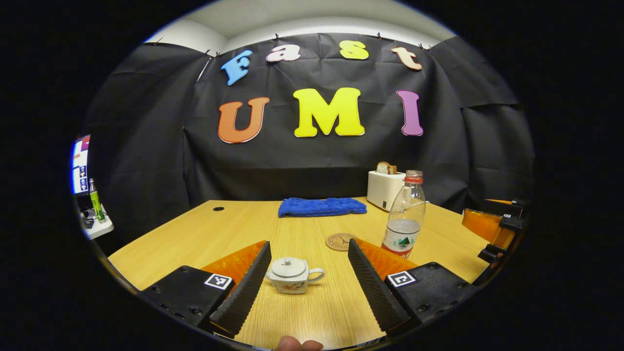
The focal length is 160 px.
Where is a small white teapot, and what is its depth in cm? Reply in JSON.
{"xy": [289, 272], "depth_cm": 17.5}
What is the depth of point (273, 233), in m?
0.413
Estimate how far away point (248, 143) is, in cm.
72.3
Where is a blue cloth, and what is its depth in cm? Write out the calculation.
Location: (295, 207)
Endpoints: (279, 207), (365, 206)
Apparent size = sqrt((365 - 279)**2 + (207 - 206)**2) = 86 px
Physical size ~ 33.6 cm
Distance from the camera = focal length * physical size / apparent size = 160 * 33.6 / 86 = 62.5 cm
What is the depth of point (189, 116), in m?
0.670
